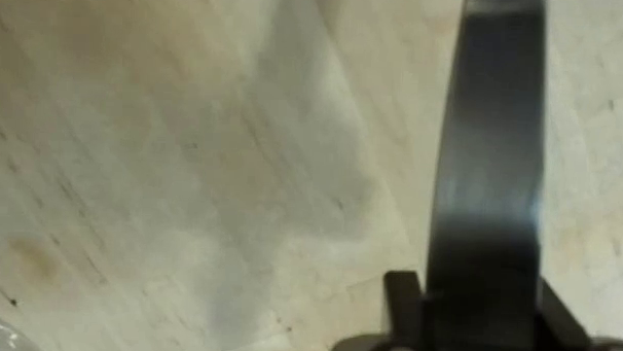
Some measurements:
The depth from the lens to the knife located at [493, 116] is 131 mm.
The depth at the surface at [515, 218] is 133 mm.
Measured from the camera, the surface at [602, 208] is 214 mm away.
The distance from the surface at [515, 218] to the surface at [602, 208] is 94 mm.
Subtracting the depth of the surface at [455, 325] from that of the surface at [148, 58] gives 52 mm.
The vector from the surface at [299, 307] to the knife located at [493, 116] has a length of 114 mm.
